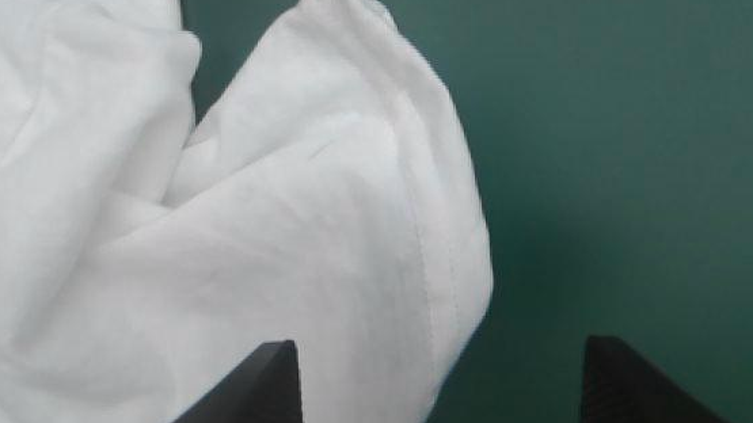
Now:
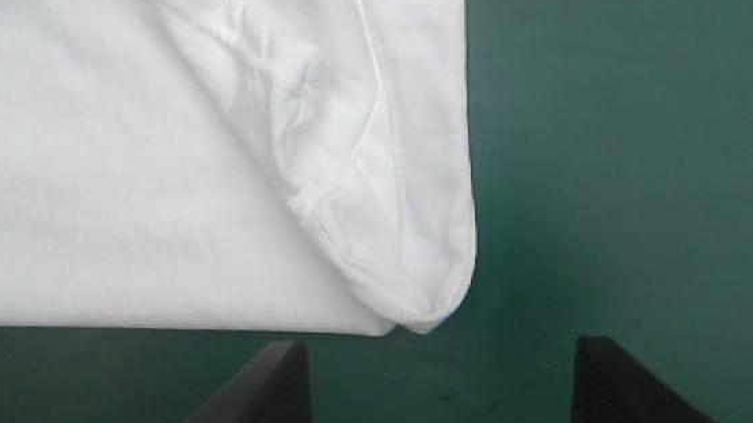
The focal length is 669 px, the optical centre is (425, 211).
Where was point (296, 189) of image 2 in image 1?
out of view
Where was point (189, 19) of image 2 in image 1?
out of view
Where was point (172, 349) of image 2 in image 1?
out of view
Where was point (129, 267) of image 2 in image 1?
out of view
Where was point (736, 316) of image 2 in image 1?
out of view
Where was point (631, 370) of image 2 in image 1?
on the gripper
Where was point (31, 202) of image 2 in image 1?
out of view
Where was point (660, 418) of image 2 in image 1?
on the gripper
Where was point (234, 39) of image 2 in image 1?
out of view
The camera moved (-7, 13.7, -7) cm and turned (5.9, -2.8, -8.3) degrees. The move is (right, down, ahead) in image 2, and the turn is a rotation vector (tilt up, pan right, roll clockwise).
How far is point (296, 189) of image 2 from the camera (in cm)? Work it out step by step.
Same point in image 1: out of view, so can't triangulate
Depth by eye ≈ 26.1 cm
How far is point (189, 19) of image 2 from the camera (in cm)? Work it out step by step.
Same point in image 1: out of view, so can't triangulate
Depth by eye ≈ 27.2 cm
